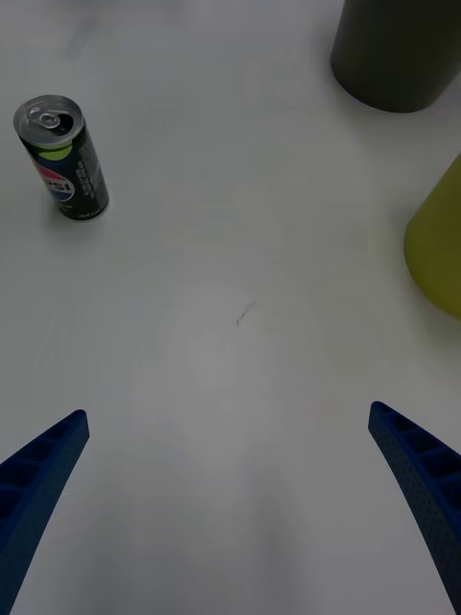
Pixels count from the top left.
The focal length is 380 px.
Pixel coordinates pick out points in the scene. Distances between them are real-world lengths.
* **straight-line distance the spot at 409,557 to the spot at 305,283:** 24.8 centimetres
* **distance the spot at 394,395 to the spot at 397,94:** 36.4 centimetres
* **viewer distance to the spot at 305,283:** 37.5 centimetres
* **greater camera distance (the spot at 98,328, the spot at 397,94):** the spot at 397,94
